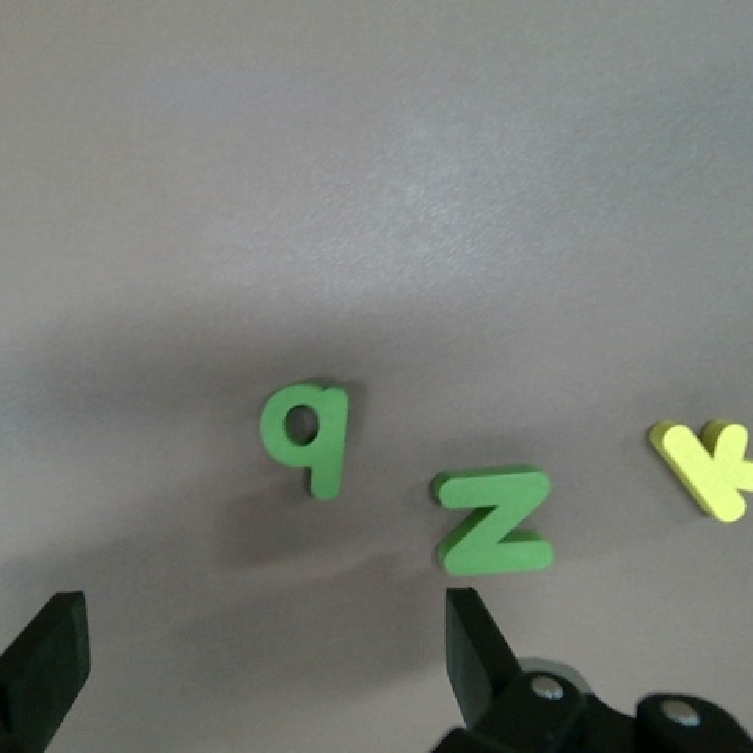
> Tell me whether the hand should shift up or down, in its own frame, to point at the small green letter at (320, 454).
up
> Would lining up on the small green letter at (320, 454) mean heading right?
yes
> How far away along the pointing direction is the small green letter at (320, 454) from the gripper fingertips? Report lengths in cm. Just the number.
1.7
